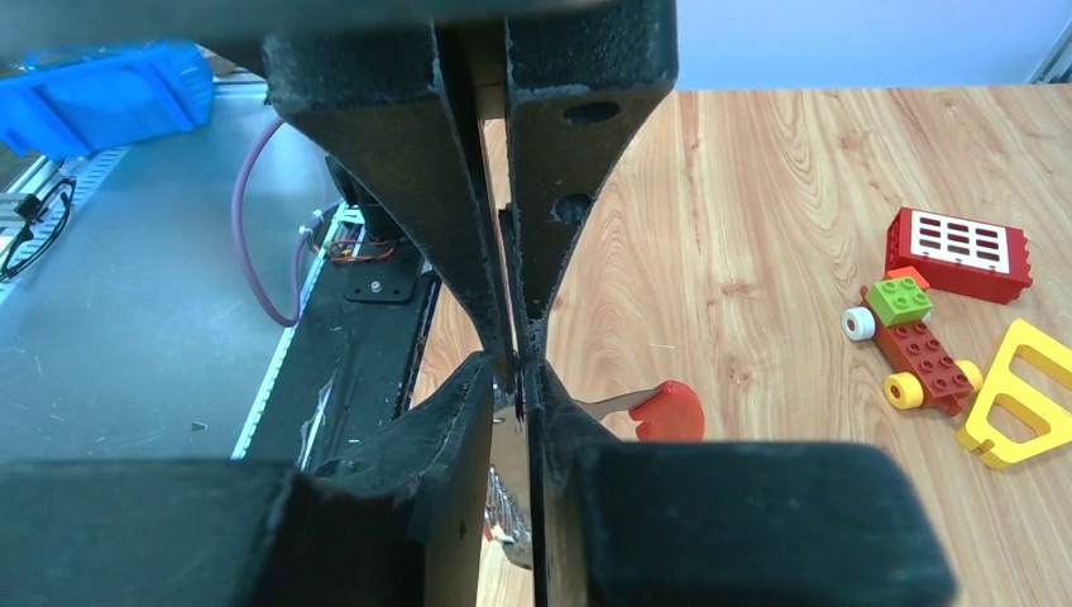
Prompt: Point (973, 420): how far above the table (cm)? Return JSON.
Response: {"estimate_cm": 1.7}

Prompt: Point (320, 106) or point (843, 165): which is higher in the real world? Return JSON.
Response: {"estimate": "point (320, 106)"}

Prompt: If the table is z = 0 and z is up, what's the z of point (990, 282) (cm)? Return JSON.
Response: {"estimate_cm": 2.3}

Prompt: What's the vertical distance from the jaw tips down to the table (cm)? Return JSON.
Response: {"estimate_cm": 28.5}

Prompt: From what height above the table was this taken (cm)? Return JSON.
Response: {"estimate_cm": 41.4}

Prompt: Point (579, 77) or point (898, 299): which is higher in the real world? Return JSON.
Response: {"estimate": "point (579, 77)"}

